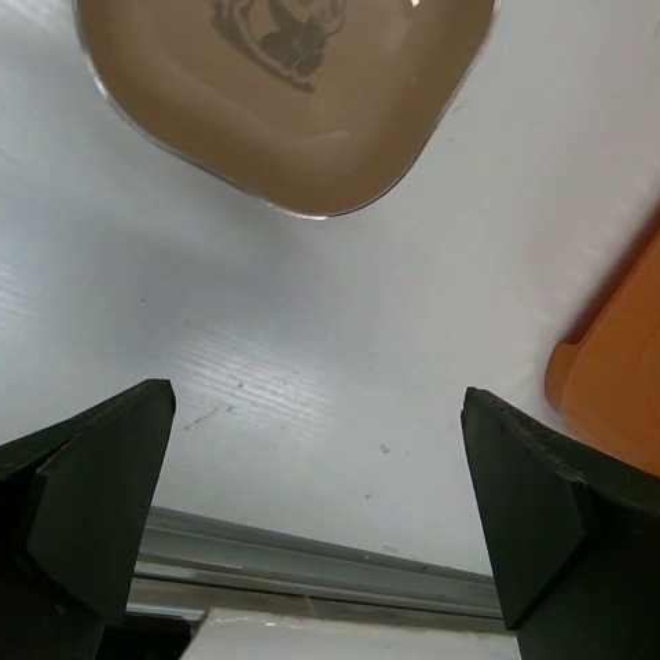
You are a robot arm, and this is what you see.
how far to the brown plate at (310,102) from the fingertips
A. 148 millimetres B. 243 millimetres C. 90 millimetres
A.

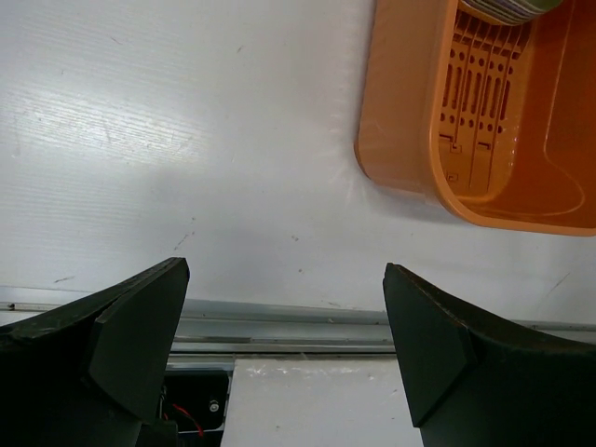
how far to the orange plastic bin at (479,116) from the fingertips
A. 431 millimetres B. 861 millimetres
A.

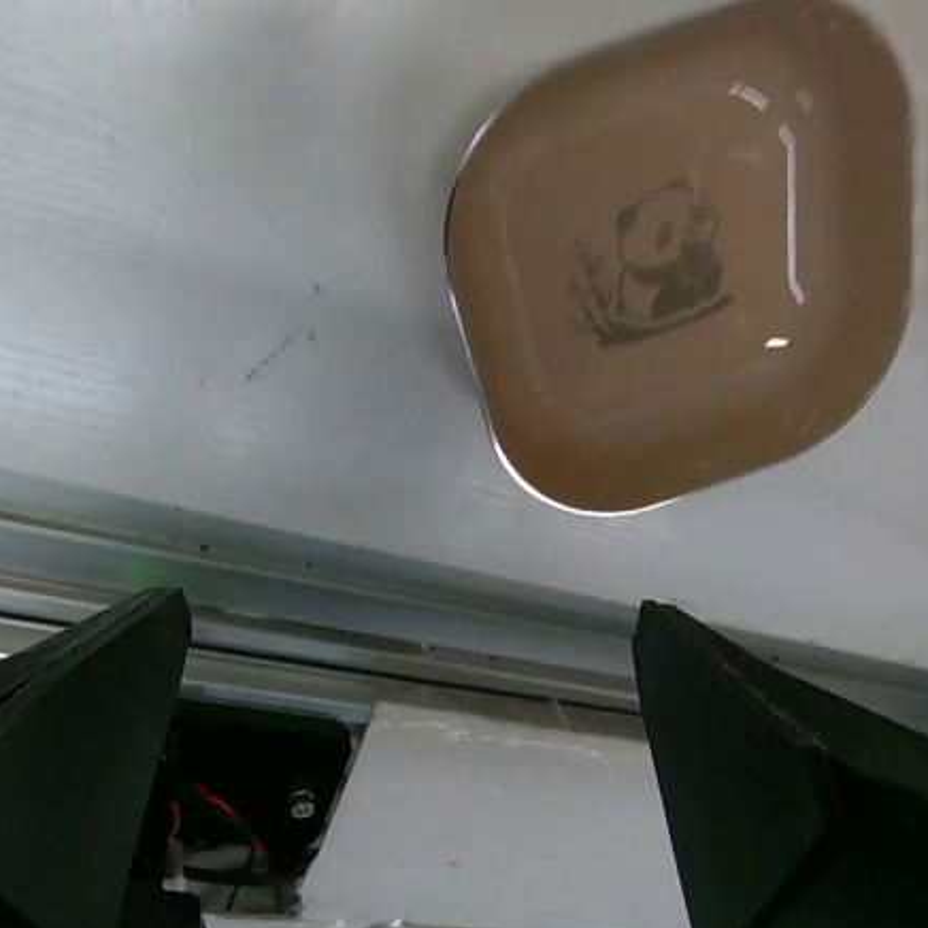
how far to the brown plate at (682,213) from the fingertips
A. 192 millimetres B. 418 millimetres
A.

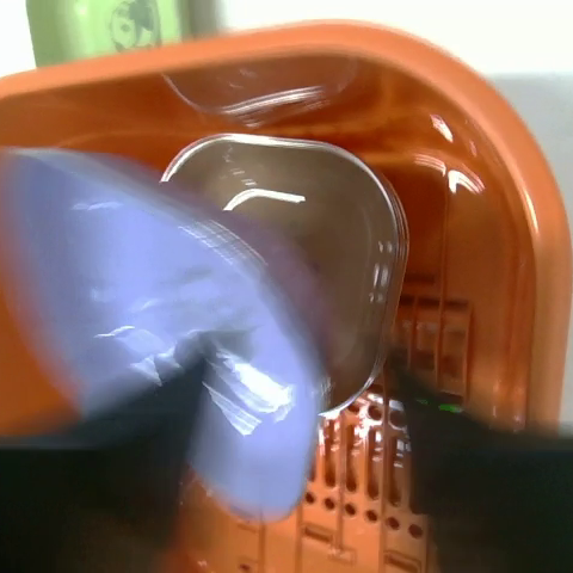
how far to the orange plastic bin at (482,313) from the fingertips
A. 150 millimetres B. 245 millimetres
A.

